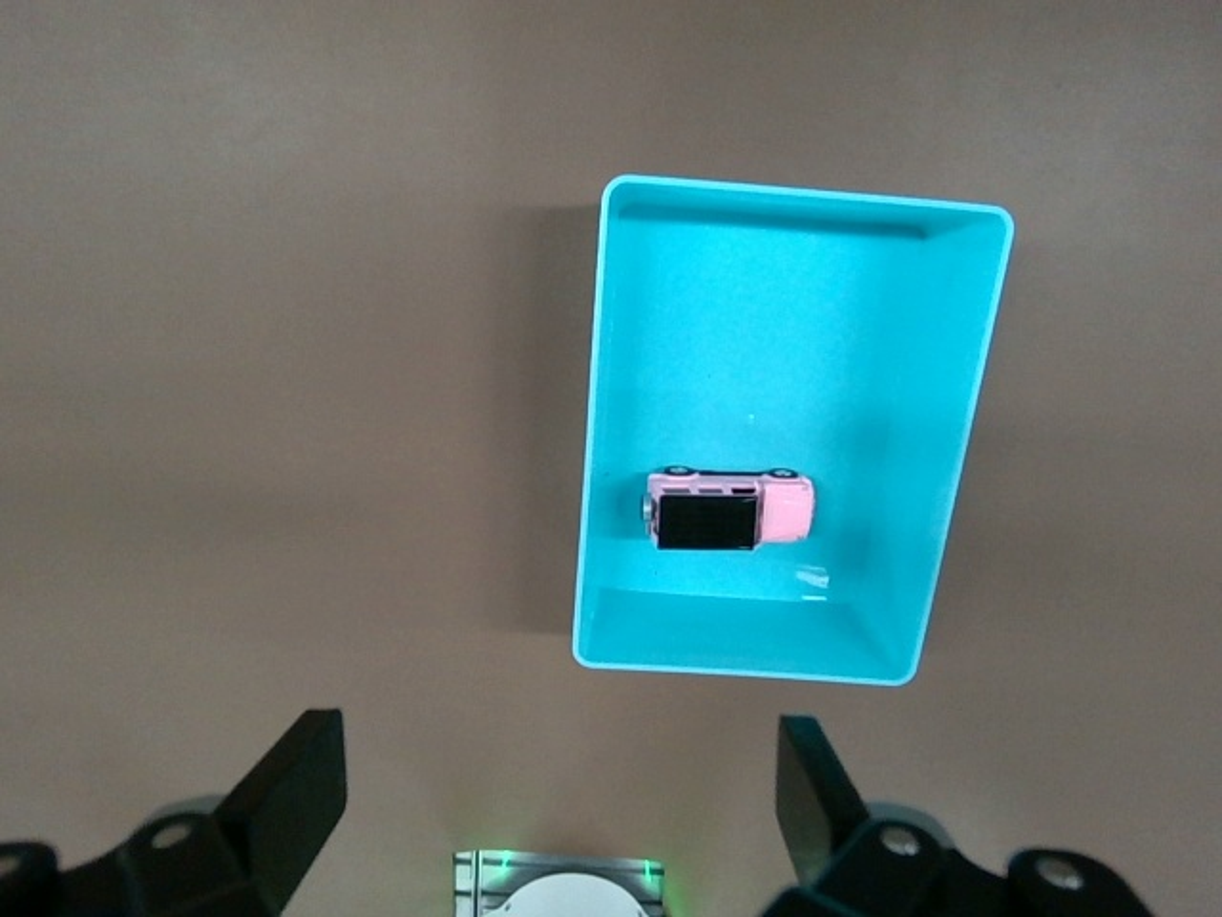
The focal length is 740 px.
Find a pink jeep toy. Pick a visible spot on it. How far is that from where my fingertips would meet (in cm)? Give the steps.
Where the fingertips would meet: at (567, 730), depth: about 16.4 cm
Pink jeep toy: at (694, 511), depth: about 52.9 cm
Ahead = object depth - fingertip depth = 52.9 - 16.4 = 36.5 cm
Right of the fingertips: about 6.7 cm
Down from the fingertips: about -2.4 cm
Total distance = sqrt(ahead^2 + right^2 + down^2) = sqrt(36.5^2 + 6.7^2 + (-2.4)^2) = 37.2 cm
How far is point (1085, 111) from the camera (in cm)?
48.9
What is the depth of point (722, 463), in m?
0.56
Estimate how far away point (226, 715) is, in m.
0.63
